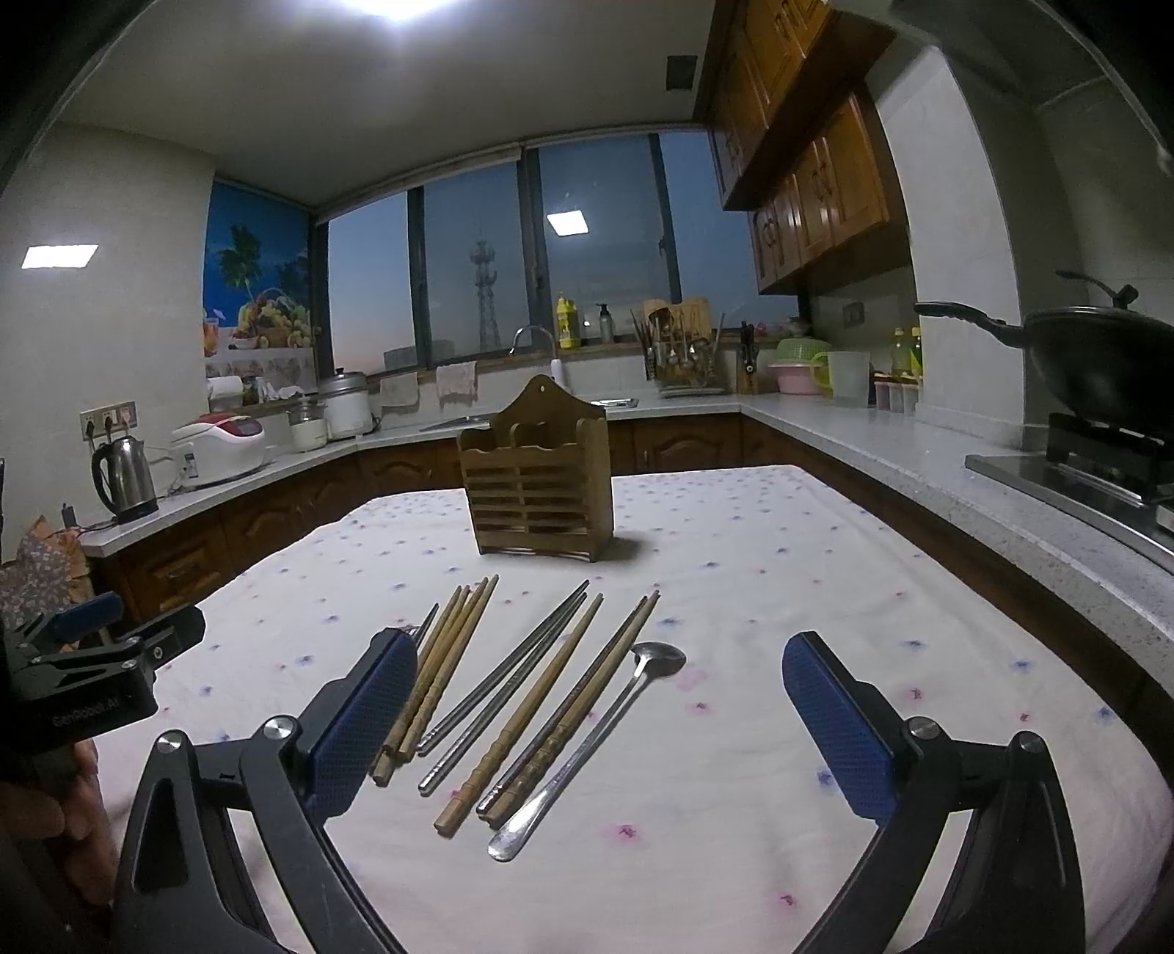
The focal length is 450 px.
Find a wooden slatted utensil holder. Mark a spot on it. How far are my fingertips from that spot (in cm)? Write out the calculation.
Where the fingertips would meet: at (600, 628), depth ~ 12.9 cm
Wooden slatted utensil holder: at (538, 485), depth ~ 44.2 cm
Forward = object depth - fingertip depth = 44.2 - 12.9 = 31.3 cm
Right of the fingertips ~ -5.9 cm
Down from the fingertips ~ -5.4 cm
Distance = sqrt(forward**2 + right**2 + down**2) = sqrt(31.3**2 + (-5.9)**2 + (-5.4)**2) = 32.3 cm
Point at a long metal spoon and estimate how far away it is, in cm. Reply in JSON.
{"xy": [588, 742], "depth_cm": 21.1}
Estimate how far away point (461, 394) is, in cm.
202.2
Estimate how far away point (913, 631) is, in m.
0.24
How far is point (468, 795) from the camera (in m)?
0.17
